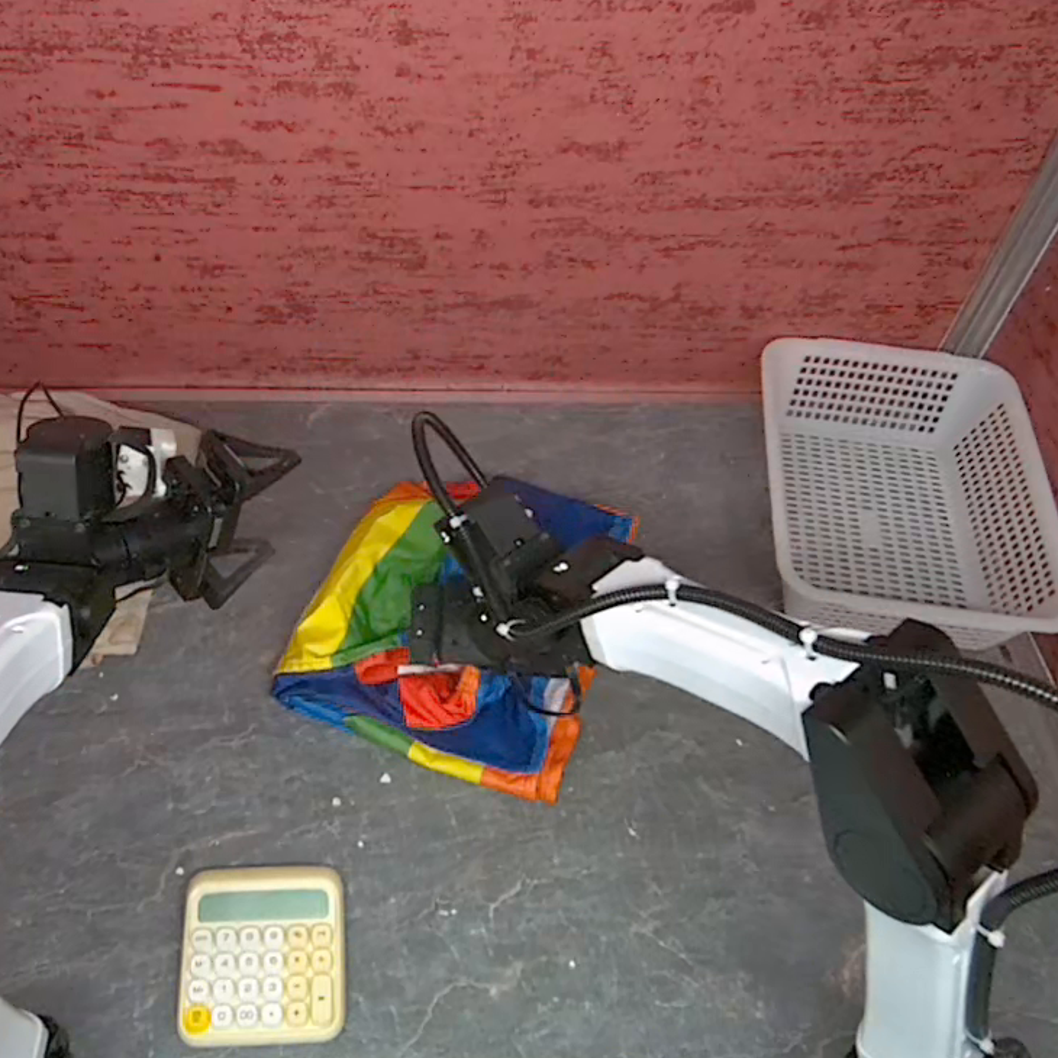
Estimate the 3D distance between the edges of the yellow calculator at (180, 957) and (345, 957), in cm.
12.9
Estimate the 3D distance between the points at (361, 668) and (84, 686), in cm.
27.4
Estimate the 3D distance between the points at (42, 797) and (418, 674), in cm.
35.1
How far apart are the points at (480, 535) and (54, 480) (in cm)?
29.7
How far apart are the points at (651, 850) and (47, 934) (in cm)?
50.8
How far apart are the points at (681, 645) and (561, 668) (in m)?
0.276
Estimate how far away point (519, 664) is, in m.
0.862
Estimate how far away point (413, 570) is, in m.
1.022
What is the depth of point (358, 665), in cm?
93.6
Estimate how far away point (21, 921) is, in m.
0.858
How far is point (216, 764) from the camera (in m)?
0.948
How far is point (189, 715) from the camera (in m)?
0.981
